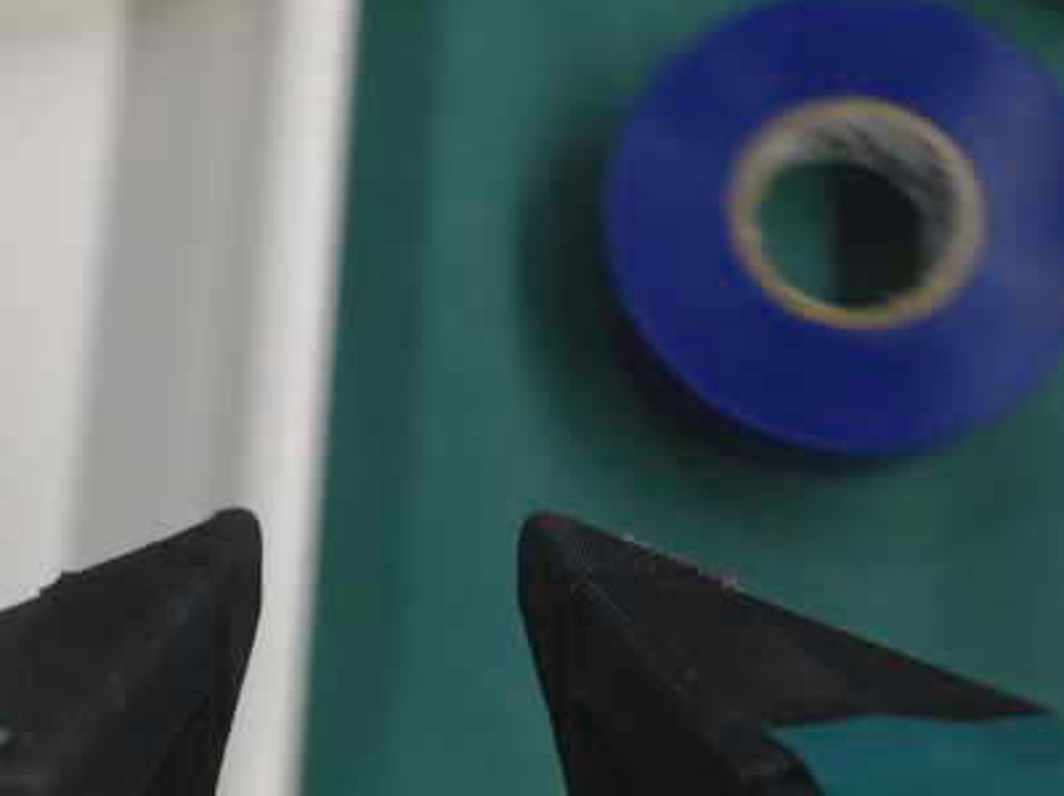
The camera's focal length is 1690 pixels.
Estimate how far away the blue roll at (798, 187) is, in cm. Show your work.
True size: about 7.3 cm
Edge pixels: (645, 95), (1061, 345)
Size in pixels = sqrt((1061 - 645)^2 + (345 - 95)^2) = 485 px
Distance = focal length * true size / size in pixels = 1690 * 7.3 / 485 = 25.4 cm
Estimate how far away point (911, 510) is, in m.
0.26
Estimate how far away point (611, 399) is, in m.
0.27
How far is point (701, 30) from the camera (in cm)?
28.2
